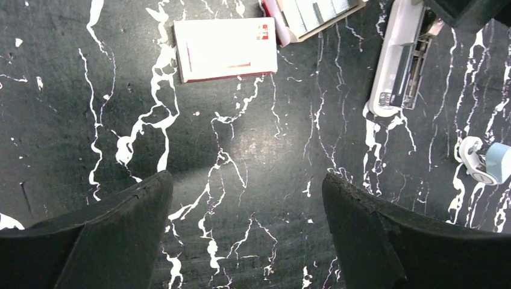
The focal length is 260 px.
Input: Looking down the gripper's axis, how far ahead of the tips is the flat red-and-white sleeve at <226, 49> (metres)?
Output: Roughly 0.081 m.
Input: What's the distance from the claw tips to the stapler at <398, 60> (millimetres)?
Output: 173 mm, roughly.
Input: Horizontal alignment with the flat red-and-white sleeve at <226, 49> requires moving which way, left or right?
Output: Left for the flat red-and-white sleeve at <226, 49>.
